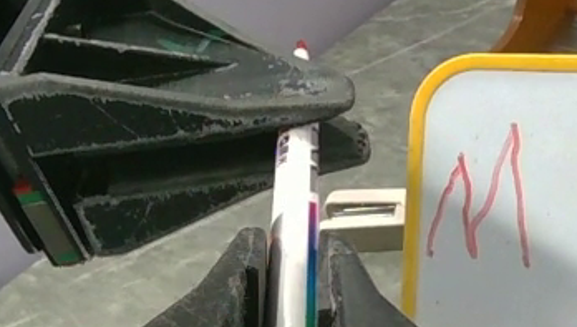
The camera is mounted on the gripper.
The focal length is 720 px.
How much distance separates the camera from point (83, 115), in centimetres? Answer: The distance between the lens and point (83, 115) is 17.0 centimetres.
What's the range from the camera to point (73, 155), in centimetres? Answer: Seen from the camera, point (73, 155) lies at a depth of 18.0 centimetres.
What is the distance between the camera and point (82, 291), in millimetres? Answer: Point (82, 291) is at a depth of 625 millimetres.
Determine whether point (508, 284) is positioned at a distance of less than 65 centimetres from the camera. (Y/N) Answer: Y.
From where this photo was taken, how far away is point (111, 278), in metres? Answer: The distance from the camera to point (111, 278) is 0.626 metres.
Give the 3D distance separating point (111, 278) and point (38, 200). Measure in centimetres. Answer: Point (111, 278) and point (38, 200) sit about 45.6 centimetres from each other.
